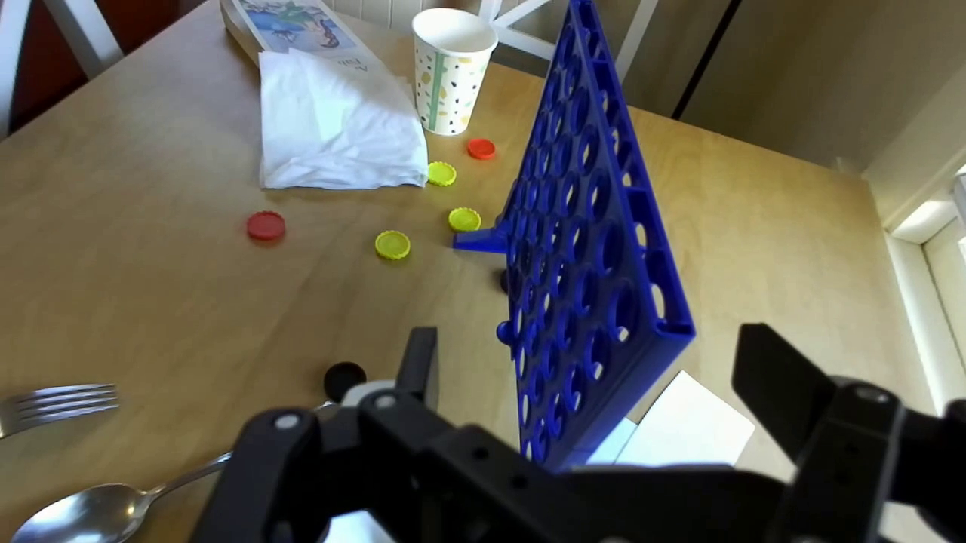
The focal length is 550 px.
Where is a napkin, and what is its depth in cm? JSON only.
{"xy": [343, 140], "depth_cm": 58.8}
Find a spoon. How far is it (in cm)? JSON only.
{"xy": [99, 515], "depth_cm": 32.0}
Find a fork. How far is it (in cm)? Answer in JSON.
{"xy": [51, 404], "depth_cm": 35.8}
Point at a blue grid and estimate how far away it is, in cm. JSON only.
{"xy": [595, 332], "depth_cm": 25.4}
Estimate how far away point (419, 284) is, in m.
0.50
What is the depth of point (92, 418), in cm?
37.4
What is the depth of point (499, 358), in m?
0.47
